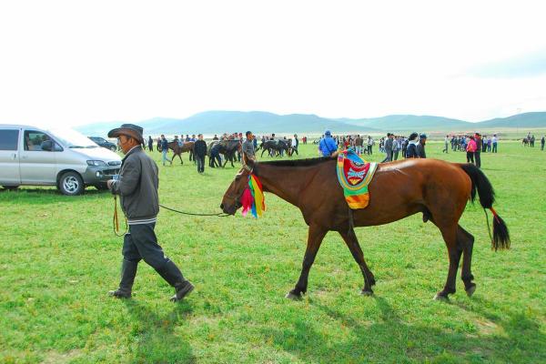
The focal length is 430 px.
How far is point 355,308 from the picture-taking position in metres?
5.18

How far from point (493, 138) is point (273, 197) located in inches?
1395

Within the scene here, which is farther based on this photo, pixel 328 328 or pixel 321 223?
pixel 321 223

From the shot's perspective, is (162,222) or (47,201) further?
(47,201)

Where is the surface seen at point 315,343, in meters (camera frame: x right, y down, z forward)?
(0.42, 1.62, 4.34)

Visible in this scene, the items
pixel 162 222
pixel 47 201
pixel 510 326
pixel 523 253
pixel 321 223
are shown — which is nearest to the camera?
pixel 510 326

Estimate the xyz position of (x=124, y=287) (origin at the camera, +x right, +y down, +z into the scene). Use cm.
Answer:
(-187, 132, 543)

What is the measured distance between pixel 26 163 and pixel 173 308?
34.9 feet

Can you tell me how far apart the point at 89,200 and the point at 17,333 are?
28.1 ft

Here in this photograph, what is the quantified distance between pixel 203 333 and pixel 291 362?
3.46 feet

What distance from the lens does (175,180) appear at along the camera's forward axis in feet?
59.3

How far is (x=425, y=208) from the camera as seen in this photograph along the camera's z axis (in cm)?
566

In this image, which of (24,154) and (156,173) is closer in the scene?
(156,173)

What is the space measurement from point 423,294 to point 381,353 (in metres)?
1.73

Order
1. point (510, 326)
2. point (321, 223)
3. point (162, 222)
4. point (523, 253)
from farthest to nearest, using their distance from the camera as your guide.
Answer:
1. point (162, 222)
2. point (523, 253)
3. point (321, 223)
4. point (510, 326)

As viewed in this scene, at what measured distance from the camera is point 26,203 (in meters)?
12.0

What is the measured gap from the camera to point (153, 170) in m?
5.37

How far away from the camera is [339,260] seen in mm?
6898

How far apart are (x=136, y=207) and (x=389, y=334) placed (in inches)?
125

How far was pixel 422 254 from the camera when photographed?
7230 mm

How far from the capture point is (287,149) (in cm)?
3197

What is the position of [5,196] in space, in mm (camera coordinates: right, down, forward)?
(-8068, 426, 13078)

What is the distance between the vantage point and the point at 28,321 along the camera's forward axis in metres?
4.75
